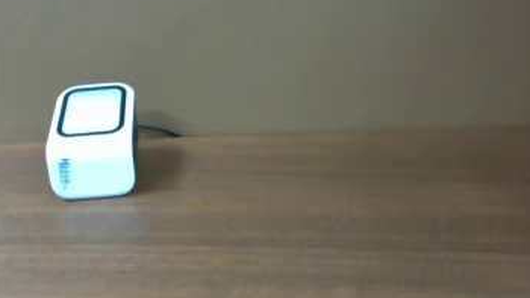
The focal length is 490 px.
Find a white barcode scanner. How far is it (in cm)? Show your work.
Position in the image: (91, 142)
Opposite edges: (47, 141), (135, 141)
Apparent size = 135 - 47 = 88 px
Physical size ~ 9.2 cm
Distance = focal length * physical size / apparent size = 490 * 9.2 / 88 = 51.2 cm
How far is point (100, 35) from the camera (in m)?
0.60
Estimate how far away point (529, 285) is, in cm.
35.8
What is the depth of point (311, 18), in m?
0.57
